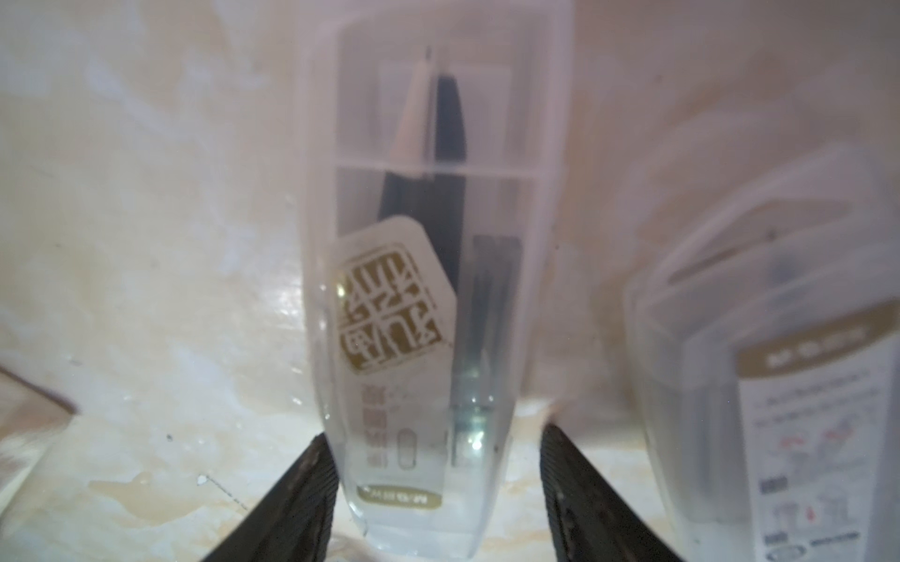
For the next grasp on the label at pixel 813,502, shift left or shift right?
right

